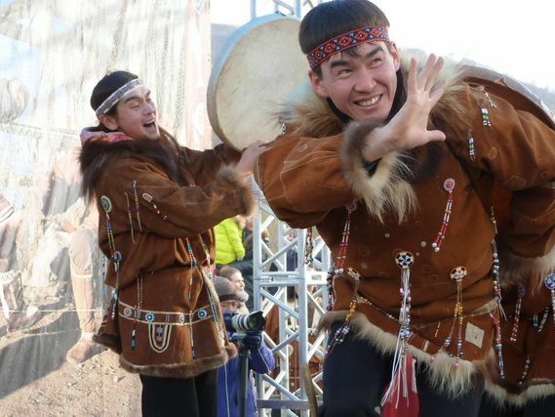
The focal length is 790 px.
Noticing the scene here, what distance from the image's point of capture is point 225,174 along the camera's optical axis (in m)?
3.48

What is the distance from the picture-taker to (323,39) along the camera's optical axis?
91.2 inches

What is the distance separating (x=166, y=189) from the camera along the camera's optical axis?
344 centimetres

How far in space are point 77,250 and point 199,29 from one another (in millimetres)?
3270

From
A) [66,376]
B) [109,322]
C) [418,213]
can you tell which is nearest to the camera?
[418,213]

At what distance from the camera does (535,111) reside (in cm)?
246

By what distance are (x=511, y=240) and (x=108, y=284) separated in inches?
80.2

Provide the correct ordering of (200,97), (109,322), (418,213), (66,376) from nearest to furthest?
(418,213) → (109,322) → (66,376) → (200,97)

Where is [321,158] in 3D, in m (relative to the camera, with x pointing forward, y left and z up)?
(2.07, -0.11, 0.13)

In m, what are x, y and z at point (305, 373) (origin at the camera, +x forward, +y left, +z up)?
(2.73, -0.10, -0.57)

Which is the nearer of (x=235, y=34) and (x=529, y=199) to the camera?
(x=529, y=199)

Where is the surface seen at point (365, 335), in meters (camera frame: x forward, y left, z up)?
(2.40, -0.27, -0.38)

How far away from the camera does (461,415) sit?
2339mm

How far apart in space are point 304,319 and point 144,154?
246cm

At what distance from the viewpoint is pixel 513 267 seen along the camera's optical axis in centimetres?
259

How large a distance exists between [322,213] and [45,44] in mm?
3489

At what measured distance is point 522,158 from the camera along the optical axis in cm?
223

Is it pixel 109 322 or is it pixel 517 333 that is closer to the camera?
pixel 517 333

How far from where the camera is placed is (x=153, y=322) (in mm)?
3583

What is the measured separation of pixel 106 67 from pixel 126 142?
2330 millimetres

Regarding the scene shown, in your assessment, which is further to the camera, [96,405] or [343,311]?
[96,405]

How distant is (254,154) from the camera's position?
344 cm

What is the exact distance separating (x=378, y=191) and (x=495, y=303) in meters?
0.72
